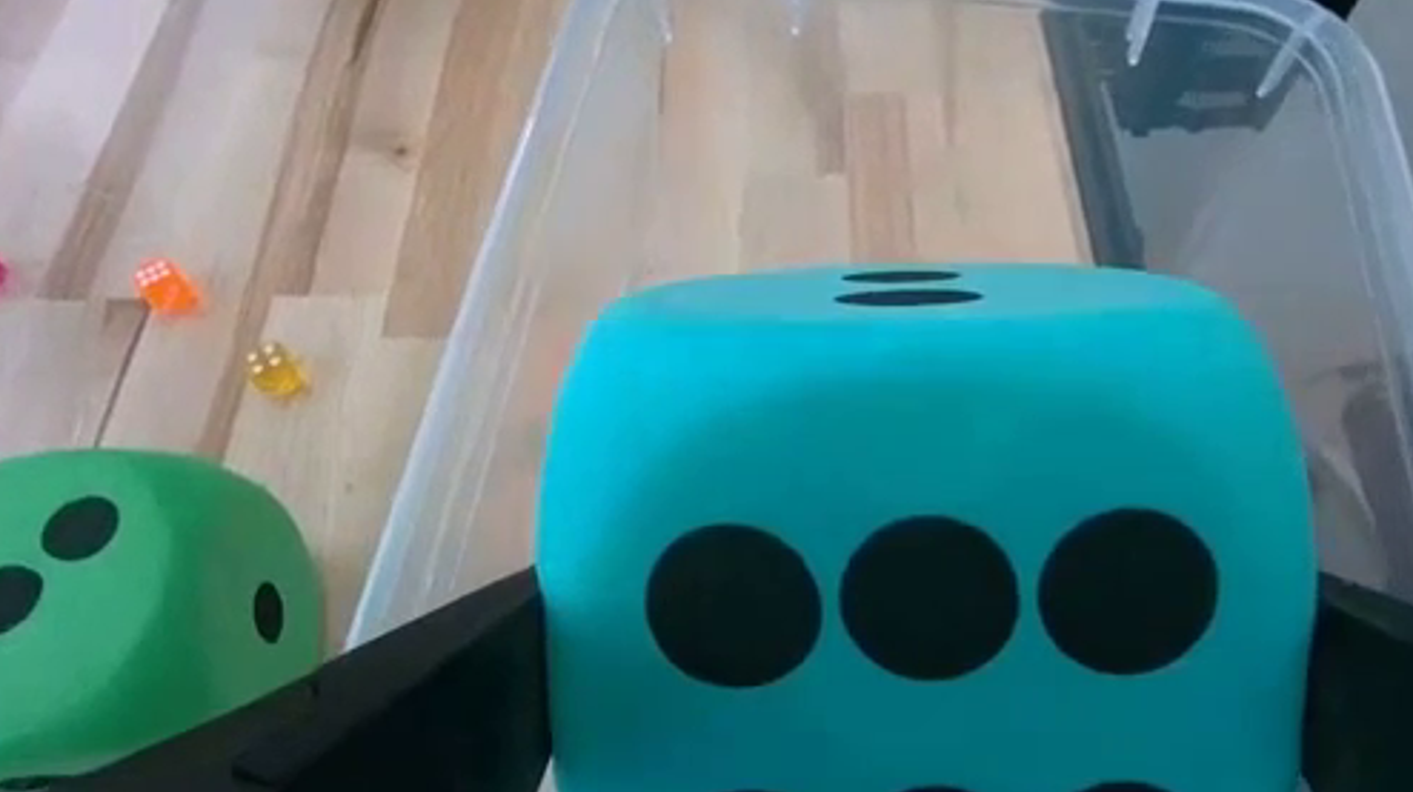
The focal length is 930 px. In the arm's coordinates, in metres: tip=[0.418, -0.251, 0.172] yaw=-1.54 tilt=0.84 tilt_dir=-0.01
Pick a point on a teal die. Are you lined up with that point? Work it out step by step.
Teal die: pixel (928, 627)
Spot straight below the gripper: (920, 591)
Gap right in the picture ~ -0.002 m
Gap up in the picture ~ -0.010 m
Picture right, in the arm's axes = (cos(yaw), sin(yaw)) = (cos(-1.54), sin(-1.54)) = (0.031, -1.000)
Picture up, in the arm's axes = (-sin(yaw), cos(yaw)) = (1.000, 0.031)
Move = gap right * picture right + gap up * picture up = -0.002 * (0.031, -1.000) + (-0.010) * (1.000, 0.031) = (-0.010, 0.002) m
Target = tip + move = (0.418, -0.251) + (-0.010, 0.002) = (0.408, -0.249) m
Distance to move = sqrt((-0.010)**2 + 0.002**2) = 0.010 m
Lined up (within 0.02 m)? 0.010 < 0.02, so yes
